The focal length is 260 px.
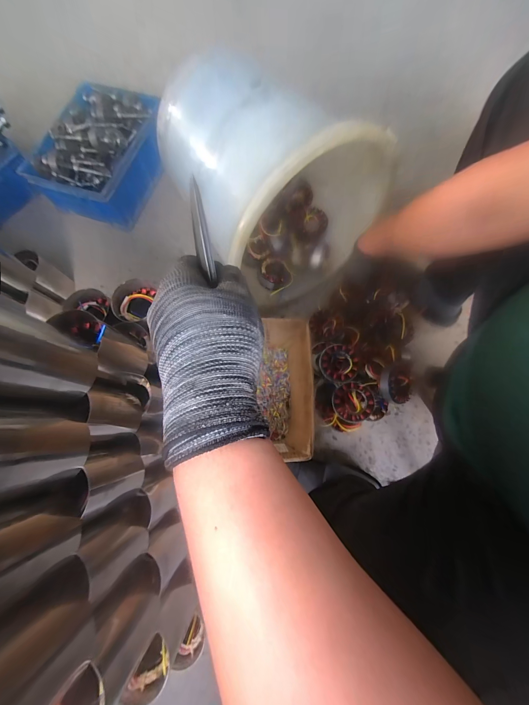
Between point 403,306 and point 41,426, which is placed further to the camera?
point 403,306

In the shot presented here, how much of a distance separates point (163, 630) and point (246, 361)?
45.9 centimetres

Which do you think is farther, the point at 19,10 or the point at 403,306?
the point at 19,10

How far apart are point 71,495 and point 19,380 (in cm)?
14.1

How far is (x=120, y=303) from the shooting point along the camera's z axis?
1.719 feet

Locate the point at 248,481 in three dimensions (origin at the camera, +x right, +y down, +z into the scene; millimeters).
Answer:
(-7, 58, 117)

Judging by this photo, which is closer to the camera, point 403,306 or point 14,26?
point 403,306

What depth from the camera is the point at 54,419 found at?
0.935 feet

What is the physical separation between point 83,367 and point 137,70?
1.586 m

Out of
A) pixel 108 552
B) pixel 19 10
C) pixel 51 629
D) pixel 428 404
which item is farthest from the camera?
pixel 19 10

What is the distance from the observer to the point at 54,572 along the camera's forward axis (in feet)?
0.819

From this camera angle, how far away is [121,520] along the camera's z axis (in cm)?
38.4

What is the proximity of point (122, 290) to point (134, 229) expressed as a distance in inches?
16.49

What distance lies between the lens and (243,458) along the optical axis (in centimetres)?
12.2

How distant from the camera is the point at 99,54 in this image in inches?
43.80

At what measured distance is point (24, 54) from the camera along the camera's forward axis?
3.664 feet

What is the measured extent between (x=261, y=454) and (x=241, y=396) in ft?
0.099

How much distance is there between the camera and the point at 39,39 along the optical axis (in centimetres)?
107.4

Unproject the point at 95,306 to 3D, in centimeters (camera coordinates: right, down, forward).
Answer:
(-34.4, -9.4, 52.8)

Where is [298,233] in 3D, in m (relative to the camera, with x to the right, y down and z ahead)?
(0.095, -0.327, 0.712)

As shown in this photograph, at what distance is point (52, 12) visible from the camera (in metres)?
1.000

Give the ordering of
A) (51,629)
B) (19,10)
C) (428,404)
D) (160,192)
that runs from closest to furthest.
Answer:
(51,629) → (428,404) → (160,192) → (19,10)

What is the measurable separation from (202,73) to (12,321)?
0.585m
